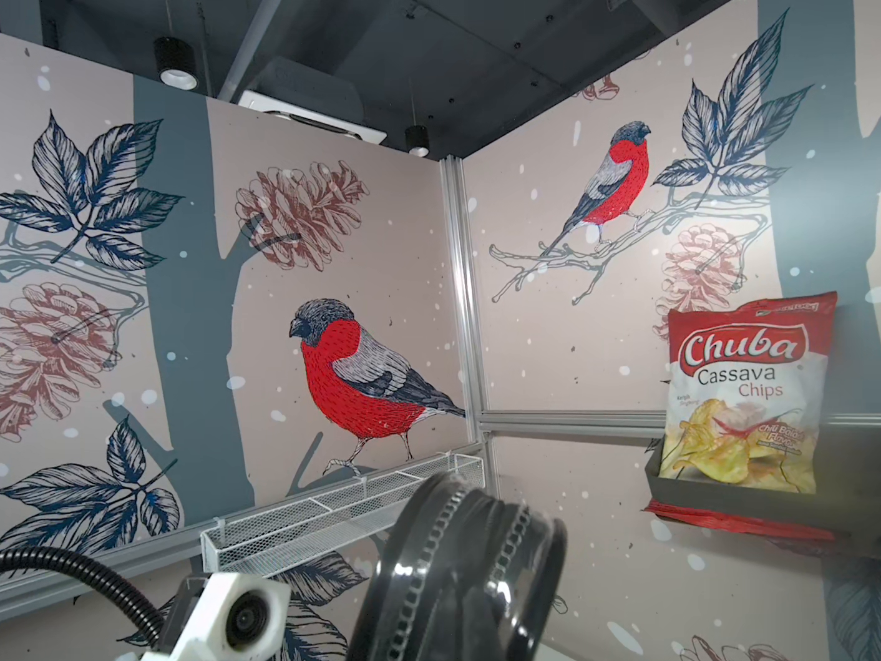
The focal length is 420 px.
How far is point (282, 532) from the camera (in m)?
0.592
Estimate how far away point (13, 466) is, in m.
0.453
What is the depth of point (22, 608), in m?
0.425
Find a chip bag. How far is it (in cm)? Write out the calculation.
Pixel: (749, 357)
Endpoints: (732, 484), (753, 301)
Apparent span = √((753 − 732)² + (484 − 301)²) = 184 px
True span ≈ 22.1 cm
Distance from the camera = focal length × true span ÷ apparent span = 420 × 22.1 ÷ 184 = 50.4 cm
